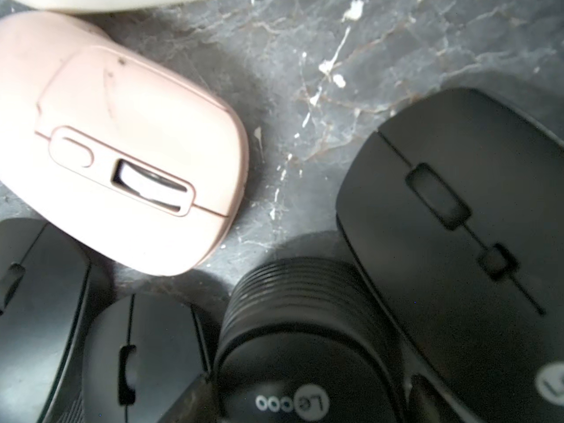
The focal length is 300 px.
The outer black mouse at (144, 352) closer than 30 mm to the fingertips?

No

